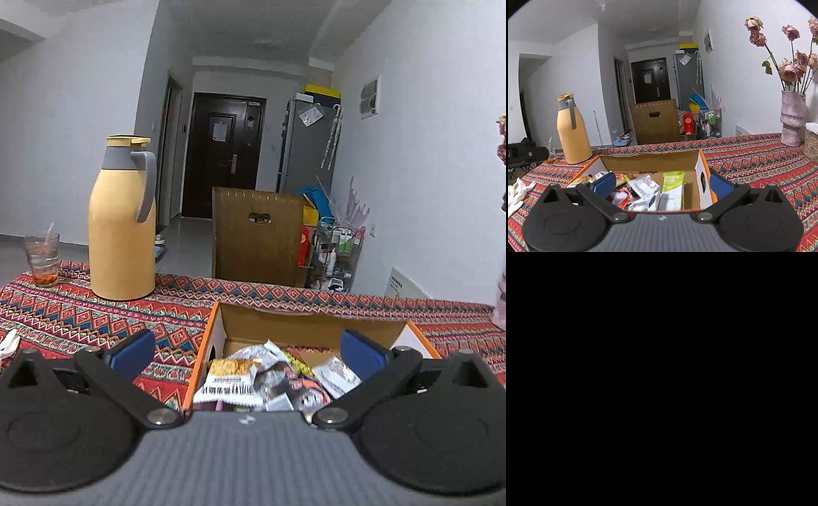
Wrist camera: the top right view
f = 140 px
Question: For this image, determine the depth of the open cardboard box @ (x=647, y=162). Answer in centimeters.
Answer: It's roughly 43.0 centimeters from the lens.

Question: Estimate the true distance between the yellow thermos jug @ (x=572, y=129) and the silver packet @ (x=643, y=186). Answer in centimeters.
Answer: They're about 41.2 centimeters apart.

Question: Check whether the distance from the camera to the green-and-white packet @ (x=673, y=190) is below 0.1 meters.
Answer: no

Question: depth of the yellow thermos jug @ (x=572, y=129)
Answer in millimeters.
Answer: The yellow thermos jug @ (x=572, y=129) sits about 523 millimeters away.

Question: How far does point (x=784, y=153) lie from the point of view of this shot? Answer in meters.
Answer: Roughly 0.412 meters.

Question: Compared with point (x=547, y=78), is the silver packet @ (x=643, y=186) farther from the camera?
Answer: no

